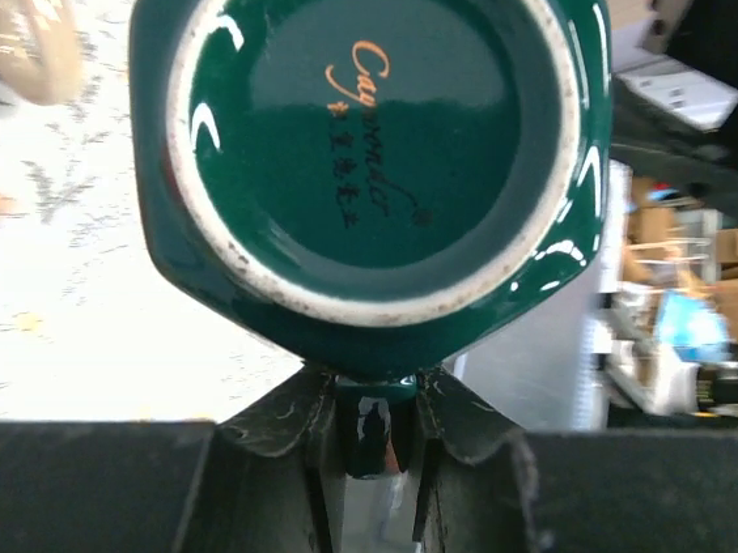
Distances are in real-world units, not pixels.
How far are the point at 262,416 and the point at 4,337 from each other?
23.7 centimetres

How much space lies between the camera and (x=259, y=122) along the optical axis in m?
0.085

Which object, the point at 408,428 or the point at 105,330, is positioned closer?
the point at 408,428

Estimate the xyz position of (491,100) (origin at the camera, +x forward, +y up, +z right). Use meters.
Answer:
(0.084, 0.029, 0.020)

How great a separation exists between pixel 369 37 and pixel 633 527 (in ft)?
0.256

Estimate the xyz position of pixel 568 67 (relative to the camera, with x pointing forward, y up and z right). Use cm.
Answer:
(7.9, 3.3, 3.1)

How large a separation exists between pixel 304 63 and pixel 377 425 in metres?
0.070

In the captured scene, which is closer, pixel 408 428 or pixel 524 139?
pixel 524 139

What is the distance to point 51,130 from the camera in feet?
0.896

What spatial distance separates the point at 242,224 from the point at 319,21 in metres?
0.035

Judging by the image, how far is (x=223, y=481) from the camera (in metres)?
0.042

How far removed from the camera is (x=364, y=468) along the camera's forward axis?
0.108 meters

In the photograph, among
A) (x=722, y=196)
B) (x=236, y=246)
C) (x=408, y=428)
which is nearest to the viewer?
(x=236, y=246)

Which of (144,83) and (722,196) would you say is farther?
(722,196)

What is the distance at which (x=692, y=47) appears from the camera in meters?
0.189

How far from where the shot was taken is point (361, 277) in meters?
0.085

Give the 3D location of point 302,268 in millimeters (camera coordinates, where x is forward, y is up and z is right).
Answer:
(84, 1, -11)

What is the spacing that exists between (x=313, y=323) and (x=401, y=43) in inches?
1.90

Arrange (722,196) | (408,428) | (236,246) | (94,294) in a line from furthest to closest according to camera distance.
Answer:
(94,294)
(722,196)
(408,428)
(236,246)

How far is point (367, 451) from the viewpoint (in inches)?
4.19

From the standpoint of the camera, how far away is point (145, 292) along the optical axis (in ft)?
1.002

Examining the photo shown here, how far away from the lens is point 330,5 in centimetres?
8.3

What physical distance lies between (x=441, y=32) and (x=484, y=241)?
3.5 cm
